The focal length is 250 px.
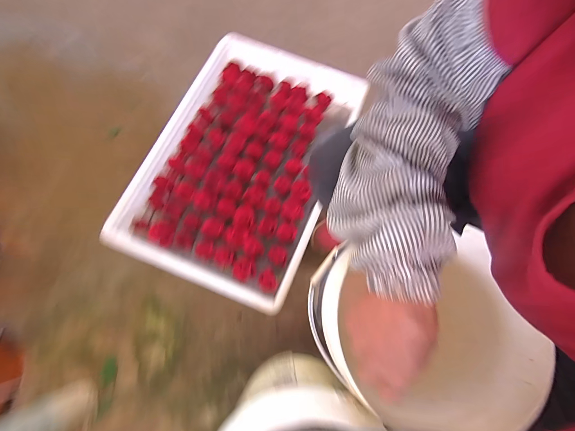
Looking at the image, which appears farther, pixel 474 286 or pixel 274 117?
pixel 274 117

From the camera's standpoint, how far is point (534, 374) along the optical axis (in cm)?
33.7

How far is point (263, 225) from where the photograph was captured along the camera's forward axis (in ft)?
2.03

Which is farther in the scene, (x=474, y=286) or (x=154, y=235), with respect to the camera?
(x=154, y=235)

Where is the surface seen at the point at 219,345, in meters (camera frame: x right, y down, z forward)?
(-0.174, 0.330, 0.648)

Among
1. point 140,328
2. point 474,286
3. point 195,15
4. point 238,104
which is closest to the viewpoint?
point 474,286

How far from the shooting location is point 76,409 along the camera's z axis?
21.88 inches

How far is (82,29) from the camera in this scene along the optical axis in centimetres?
103.8

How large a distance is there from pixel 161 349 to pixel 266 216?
429 mm

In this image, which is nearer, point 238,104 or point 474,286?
point 474,286

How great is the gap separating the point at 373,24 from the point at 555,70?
1.08m

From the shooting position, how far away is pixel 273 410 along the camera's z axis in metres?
0.33

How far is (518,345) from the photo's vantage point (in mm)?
372

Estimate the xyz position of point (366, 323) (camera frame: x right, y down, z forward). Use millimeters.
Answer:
(76, 104, 243)

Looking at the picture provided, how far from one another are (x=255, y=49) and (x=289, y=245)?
22.12 inches

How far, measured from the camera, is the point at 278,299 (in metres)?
0.54

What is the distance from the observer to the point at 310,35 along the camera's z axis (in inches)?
38.36

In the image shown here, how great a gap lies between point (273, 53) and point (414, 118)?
2.002ft

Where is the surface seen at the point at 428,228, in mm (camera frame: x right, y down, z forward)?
(119, 11, 214)

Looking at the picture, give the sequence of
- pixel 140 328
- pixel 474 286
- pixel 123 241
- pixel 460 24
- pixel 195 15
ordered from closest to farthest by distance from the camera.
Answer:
1. pixel 460 24
2. pixel 474 286
3. pixel 123 241
4. pixel 140 328
5. pixel 195 15

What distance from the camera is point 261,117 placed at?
698 millimetres

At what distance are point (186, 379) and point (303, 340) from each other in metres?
0.30

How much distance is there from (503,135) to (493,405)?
0.37 metres
